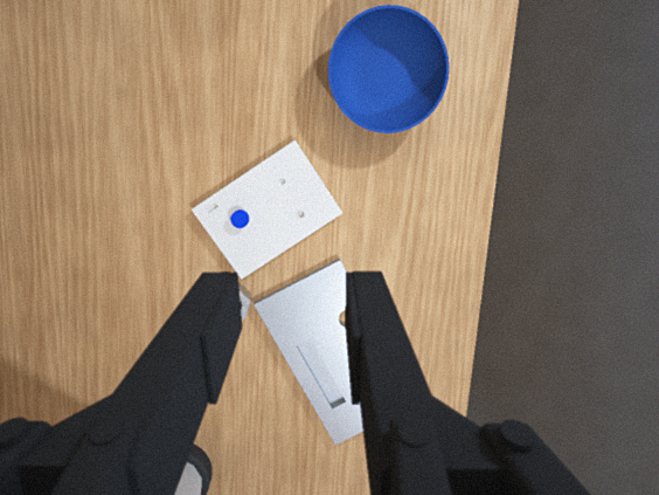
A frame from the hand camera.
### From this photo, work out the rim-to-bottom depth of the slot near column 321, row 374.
0.007 meters

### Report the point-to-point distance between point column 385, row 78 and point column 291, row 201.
0.170 meters

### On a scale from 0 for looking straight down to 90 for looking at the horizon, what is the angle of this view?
15°

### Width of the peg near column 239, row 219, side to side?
0.020 meters

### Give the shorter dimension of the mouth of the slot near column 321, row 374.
0.020 meters

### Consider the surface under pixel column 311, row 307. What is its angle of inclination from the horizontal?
0°

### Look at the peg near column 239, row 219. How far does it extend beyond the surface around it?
0.008 meters

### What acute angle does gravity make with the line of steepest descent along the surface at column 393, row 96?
90°

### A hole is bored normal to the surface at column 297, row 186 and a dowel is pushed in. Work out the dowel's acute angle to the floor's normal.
0°

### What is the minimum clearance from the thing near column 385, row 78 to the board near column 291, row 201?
0.060 meters

